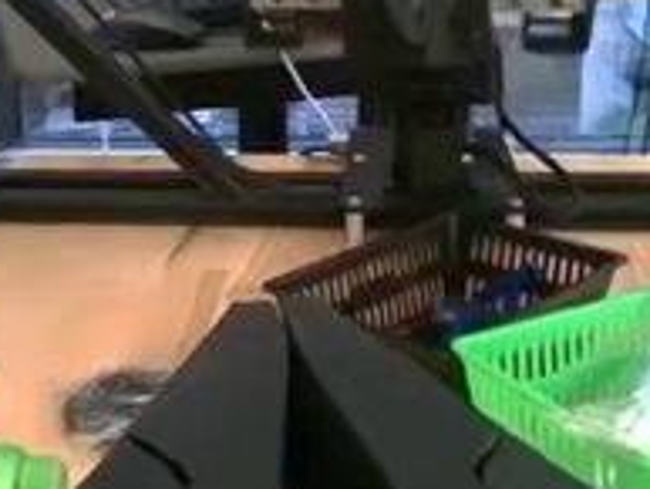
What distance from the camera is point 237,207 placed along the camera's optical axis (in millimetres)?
815

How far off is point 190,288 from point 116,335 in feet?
0.26

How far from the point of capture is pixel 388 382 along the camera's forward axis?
0.09 meters

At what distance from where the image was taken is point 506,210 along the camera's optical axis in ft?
2.55

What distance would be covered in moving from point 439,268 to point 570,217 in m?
0.19

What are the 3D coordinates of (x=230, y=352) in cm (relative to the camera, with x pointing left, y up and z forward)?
(0.8, -0.9, 9.2)

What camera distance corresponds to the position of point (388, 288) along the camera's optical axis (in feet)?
2.04

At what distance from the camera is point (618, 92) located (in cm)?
331.4

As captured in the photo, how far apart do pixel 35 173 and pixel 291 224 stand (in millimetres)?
221

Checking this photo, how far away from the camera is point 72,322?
2.092 ft

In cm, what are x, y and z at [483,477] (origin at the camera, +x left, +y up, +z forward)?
(-0.9, -1.4, 7.1)

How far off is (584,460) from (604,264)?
185 millimetres

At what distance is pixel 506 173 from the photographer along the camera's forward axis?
0.81 metres

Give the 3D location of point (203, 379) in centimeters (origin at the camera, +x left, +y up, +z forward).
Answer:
(1.0, -1.0, 8.6)

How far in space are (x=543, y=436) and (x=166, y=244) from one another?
38.9 centimetres

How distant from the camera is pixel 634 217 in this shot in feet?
2.64

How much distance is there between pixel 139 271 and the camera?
0.72 metres
